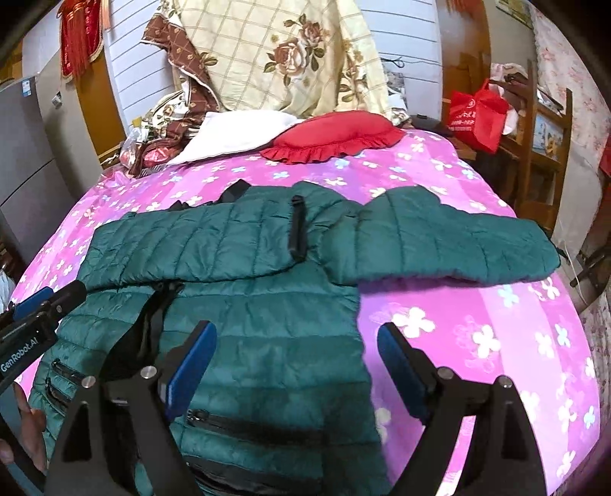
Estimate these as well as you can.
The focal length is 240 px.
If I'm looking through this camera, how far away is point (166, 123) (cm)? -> 79.6 centimeters.
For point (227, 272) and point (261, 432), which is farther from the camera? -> Point (227, 272).
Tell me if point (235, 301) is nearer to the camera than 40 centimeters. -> Yes.
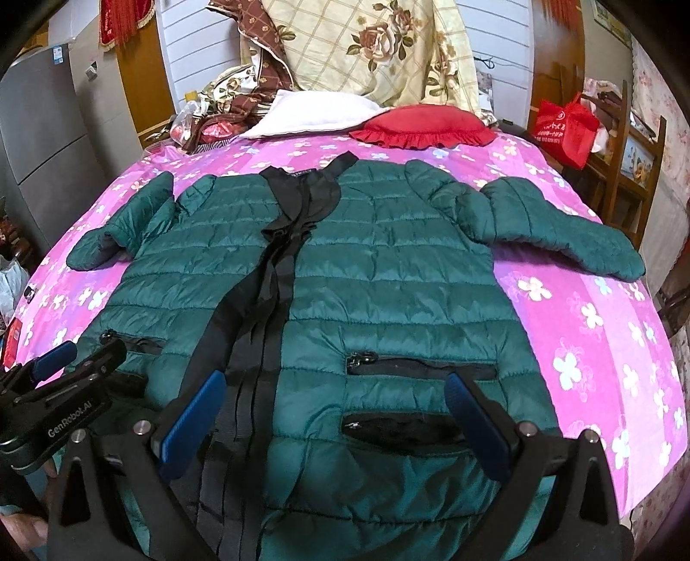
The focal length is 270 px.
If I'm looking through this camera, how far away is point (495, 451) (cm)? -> 6.2 centimeters.
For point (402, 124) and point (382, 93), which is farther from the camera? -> Point (382, 93).
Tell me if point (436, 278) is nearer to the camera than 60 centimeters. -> Yes.
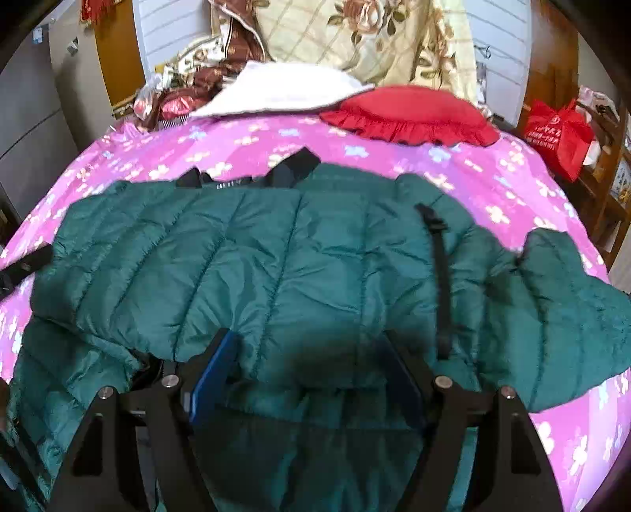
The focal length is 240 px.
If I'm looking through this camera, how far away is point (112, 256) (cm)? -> 16.1 centimeters.
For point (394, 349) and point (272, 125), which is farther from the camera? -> Point (272, 125).
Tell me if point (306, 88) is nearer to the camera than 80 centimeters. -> Yes.
